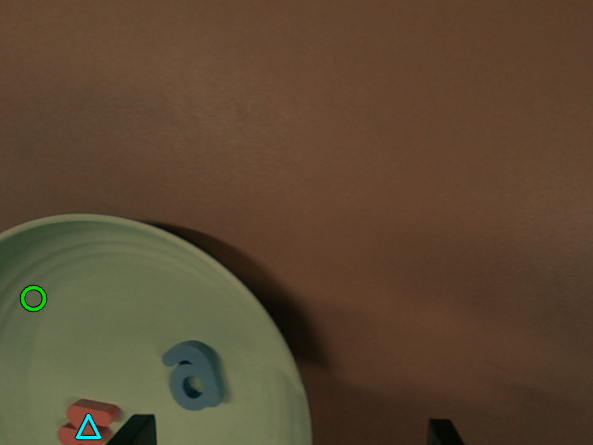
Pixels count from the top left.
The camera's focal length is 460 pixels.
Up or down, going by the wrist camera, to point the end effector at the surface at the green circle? Up.
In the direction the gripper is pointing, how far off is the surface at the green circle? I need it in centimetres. 7.3cm.
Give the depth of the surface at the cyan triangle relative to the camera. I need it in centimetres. 23.4cm.
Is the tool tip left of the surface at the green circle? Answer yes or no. No.
